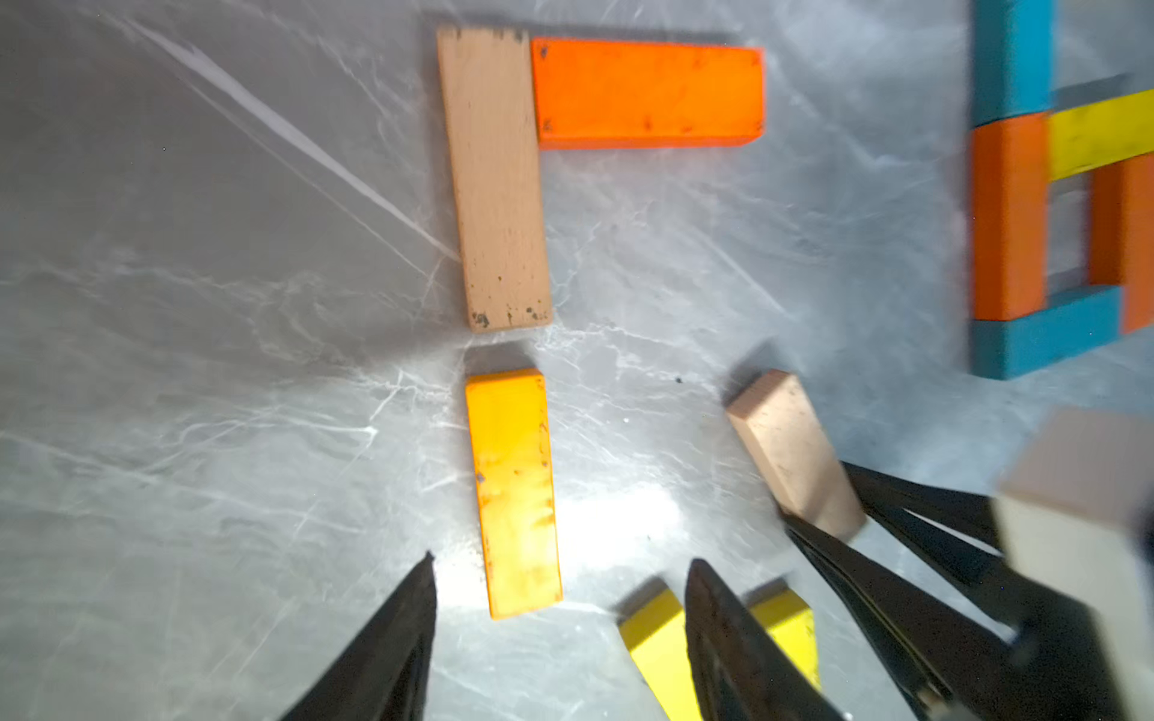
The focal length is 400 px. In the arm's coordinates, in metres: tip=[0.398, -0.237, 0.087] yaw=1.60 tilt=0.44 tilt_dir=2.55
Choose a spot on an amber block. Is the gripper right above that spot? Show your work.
Amber block: at (512, 494)
Spot straight below the gripper: (525, 484)
Error right in the image ≈ -0.005 m
Error up in the image ≈ -0.003 m
Image right, in the arm's axes = (cos(yaw), sin(yaw)) = (cos(1.60), sin(1.60)) = (-0.029, 1.000)
Image up, in the arm's axes = (-sin(yaw), cos(yaw)) = (-1.000, -0.029)
Move = error right × image right + error up × image up = -0.005 × (-0.029, 1.000) + (-0.003) × (-1.000, -0.029) = (0.003, -0.005) m
Goal = tip + move = (0.398, -0.237) + (0.003, -0.005) = (0.401, -0.242) m
Length of the move = √(0.003² + (-0.005)²) = 0.006 m
Lined up (within 0.02 m)? 0.006 < 0.02, so yes
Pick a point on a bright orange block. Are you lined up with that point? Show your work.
Bright orange block: at (647, 94)
Spot straight below the gripper: (525, 484)
Error right in the image ≈ 0.046 m
Error up in the image ≈ 0.130 m
Image right, in the arm's axes = (cos(yaw), sin(yaw)) = (cos(1.60), sin(1.60)) = (-0.029, 1.000)
Image up, in the arm's axes = (-sin(yaw), cos(yaw)) = (-1.000, -0.029)
Move = error right × image right + error up × image up = 0.046 × (-0.029, 1.000) + 0.130 × (-1.000, -0.029) = (-0.131, 0.042) m
Goal = tip + move = (0.398, -0.237) + (-0.131, 0.042) = (0.267, -0.195) m
Length of the move = √((-0.131)² + 0.042²) = 0.138 m
Lined up (within 0.02 m)? 0.138 ≥ 0.02, so no
